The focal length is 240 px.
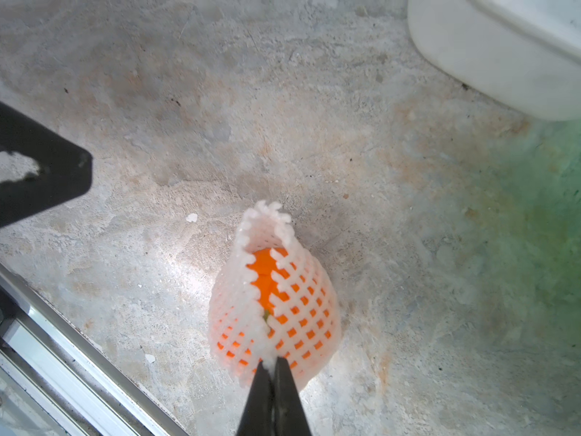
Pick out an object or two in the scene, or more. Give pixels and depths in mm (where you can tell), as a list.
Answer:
- foam net (302,321)
- orange (263,271)
- marbled tabletop (307,113): 190 mm

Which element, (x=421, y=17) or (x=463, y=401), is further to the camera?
(x=463, y=401)

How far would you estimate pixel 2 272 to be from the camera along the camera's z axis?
0.592 ft

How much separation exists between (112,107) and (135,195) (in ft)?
0.226

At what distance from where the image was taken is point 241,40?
0.190 metres

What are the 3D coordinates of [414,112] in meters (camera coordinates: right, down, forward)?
(0.088, -0.070, 0.190)

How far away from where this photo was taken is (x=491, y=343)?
0.610 feet

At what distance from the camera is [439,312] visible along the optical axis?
7.33 inches

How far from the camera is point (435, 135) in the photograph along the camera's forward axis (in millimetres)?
190

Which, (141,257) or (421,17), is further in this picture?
(141,257)

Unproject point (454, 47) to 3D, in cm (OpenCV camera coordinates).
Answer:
(9.5, -9.3, 15.9)

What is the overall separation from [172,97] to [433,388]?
28.5 cm

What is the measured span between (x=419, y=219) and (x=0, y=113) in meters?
0.218

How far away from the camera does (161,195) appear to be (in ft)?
0.612

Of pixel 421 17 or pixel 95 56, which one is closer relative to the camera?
pixel 421 17

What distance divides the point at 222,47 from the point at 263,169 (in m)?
0.093

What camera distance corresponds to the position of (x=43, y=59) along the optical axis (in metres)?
0.188

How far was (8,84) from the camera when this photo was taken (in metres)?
0.187
